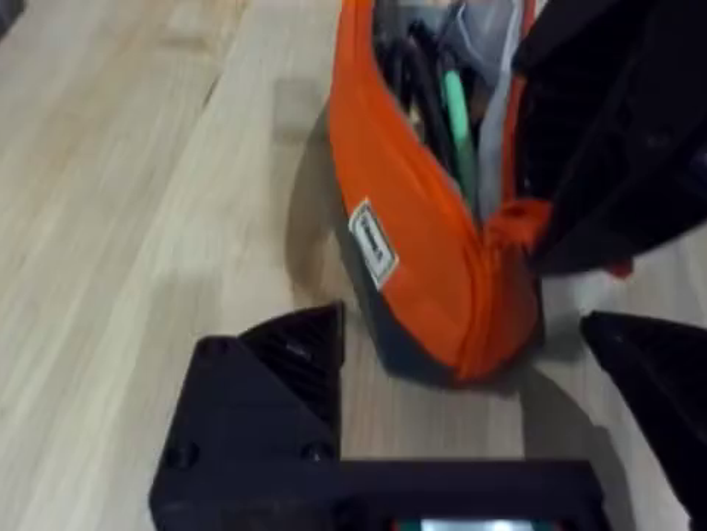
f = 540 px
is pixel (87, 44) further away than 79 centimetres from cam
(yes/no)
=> No
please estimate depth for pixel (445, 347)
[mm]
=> It's 224 millimetres away.
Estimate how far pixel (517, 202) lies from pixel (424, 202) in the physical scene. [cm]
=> I get 3.6 centimetres.
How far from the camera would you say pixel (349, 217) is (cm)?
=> Around 25.4 centimetres.
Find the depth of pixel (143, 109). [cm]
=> Depth: 32.3 centimetres.
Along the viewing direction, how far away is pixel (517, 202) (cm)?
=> Estimated at 17.2 centimetres.
